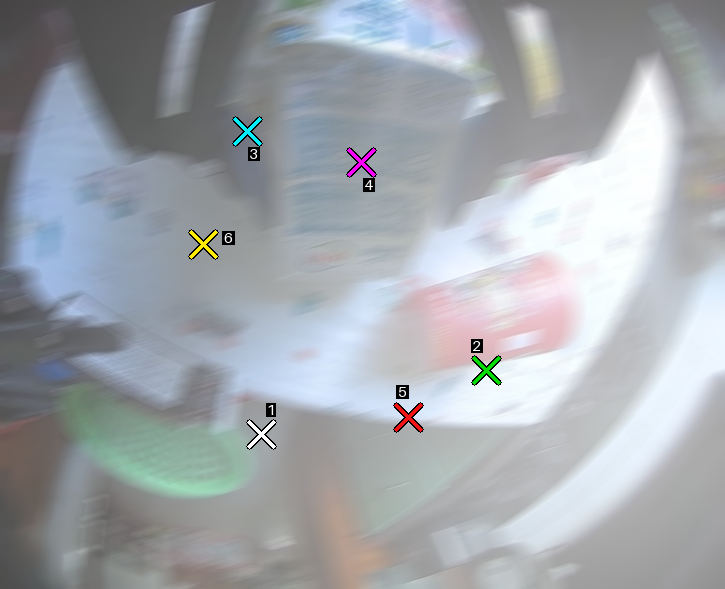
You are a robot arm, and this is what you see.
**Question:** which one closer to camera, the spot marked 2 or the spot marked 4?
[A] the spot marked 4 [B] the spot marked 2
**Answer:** [A] the spot marked 4

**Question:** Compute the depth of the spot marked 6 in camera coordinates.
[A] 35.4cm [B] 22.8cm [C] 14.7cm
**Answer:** [C] 14.7cm

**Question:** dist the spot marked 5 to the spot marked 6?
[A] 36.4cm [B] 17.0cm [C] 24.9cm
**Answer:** [C] 24.9cm

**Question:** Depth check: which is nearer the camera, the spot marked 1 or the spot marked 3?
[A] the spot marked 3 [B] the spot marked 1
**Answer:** [A] the spot marked 3

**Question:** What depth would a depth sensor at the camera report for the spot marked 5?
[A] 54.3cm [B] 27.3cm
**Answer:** [B] 27.3cm

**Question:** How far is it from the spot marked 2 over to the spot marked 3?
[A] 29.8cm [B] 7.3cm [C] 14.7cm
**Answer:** [A] 29.8cm

